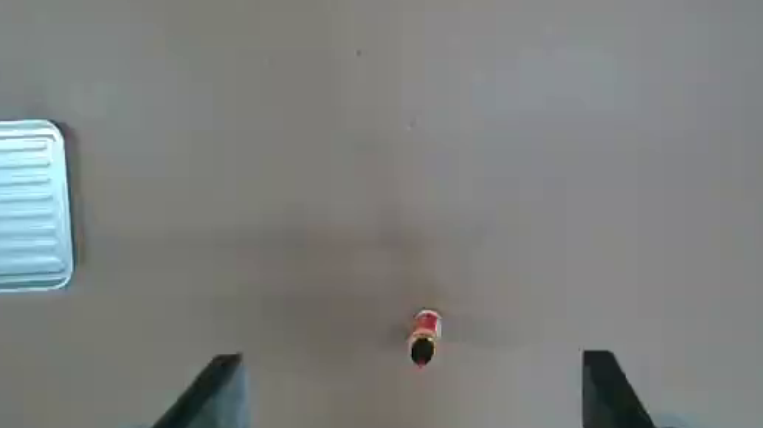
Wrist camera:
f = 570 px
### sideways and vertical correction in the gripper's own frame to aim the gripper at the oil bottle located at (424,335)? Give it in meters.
Left 0.020 metres and down 0.178 metres.

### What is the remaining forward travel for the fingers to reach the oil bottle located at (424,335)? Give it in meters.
Approximately 0.411 metres.

